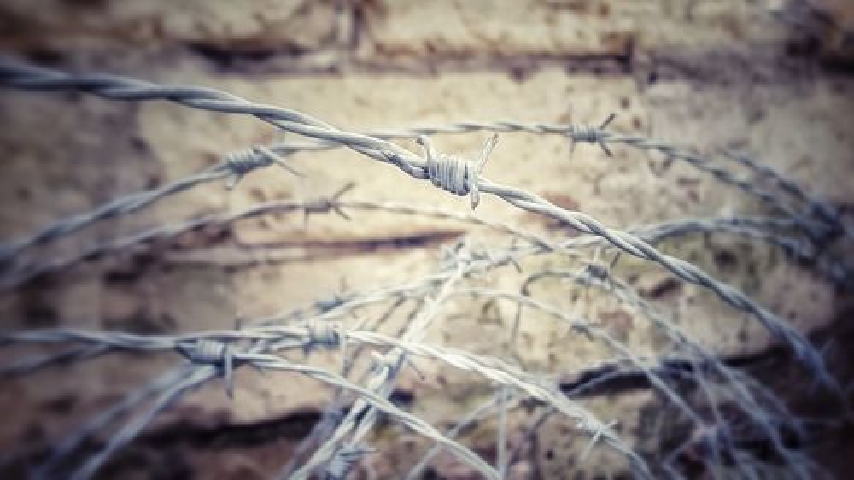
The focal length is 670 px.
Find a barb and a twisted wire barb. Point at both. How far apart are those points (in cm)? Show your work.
Barb: at (253, 163), depth ≈ 26.7 cm
Twisted wire barb: at (212, 357), depth ≈ 21.0 cm
Gap across the image ≈ 6.7 cm
Depth gap = 26.7 − 21.0 = 5.7 cm
Total distance = √(gap across the image² + depth gap²) = √(6.7² + 5.7²) = 8.8 cm
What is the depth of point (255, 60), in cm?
31.6
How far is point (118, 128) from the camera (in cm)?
30.1
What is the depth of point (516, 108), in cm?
35.2
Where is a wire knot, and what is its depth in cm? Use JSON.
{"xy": [456, 169], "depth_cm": 18.8}
